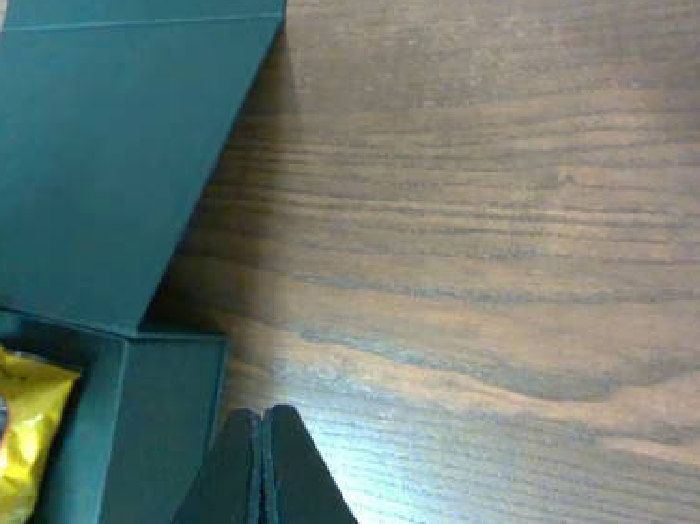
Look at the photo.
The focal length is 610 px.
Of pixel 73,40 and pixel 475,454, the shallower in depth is pixel 475,454.
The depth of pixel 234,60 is 287 millimetres.
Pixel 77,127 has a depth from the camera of 280 millimetres.
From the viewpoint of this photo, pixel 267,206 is 293 millimetres away.
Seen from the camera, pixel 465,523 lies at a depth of 256 millimetres.
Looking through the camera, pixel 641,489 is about 243 millimetres away.
